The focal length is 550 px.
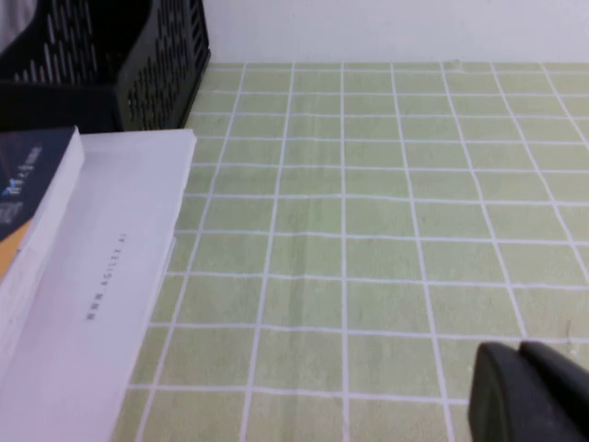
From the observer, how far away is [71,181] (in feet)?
0.831

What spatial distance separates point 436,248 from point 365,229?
45mm

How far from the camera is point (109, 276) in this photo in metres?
0.230

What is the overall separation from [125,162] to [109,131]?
3.2 cm

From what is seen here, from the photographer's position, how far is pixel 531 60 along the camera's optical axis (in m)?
0.528

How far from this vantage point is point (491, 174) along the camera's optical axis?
0.401 meters

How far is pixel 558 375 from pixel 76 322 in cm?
17.3

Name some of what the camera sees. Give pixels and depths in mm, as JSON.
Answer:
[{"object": "holder", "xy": [139, 64], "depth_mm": 334}]

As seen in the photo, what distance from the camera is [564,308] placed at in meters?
0.311

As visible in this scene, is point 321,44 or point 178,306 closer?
point 178,306

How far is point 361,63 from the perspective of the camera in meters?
0.529

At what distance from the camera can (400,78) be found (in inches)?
19.98

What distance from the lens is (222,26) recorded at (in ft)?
1.694

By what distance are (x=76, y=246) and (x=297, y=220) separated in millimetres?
157

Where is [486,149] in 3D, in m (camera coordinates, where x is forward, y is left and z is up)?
(0.424, -0.151, 0.059)

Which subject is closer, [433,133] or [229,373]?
[229,373]

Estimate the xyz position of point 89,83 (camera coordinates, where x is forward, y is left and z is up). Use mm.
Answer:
(453, 159, 117)

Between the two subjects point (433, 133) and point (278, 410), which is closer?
point (278, 410)
